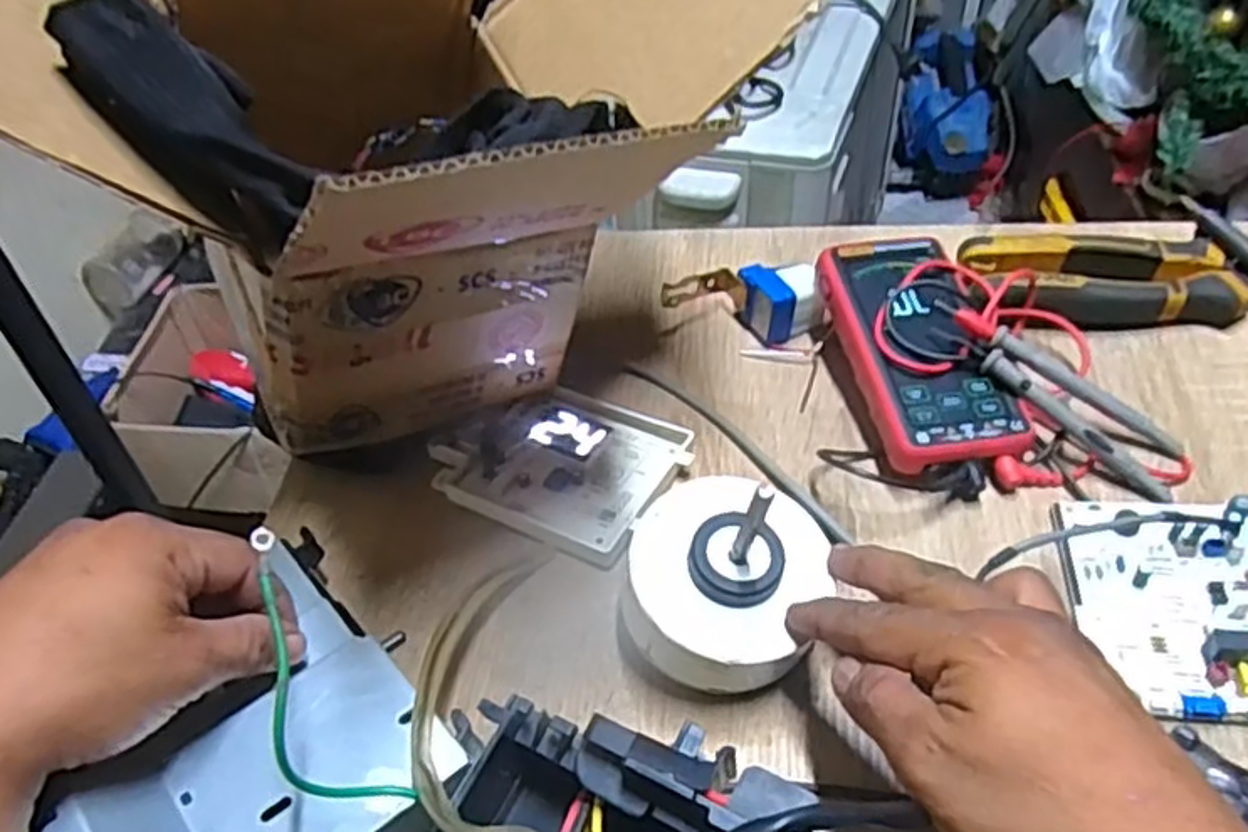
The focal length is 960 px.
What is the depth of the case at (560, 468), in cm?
53.2
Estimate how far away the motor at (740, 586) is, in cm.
41.1
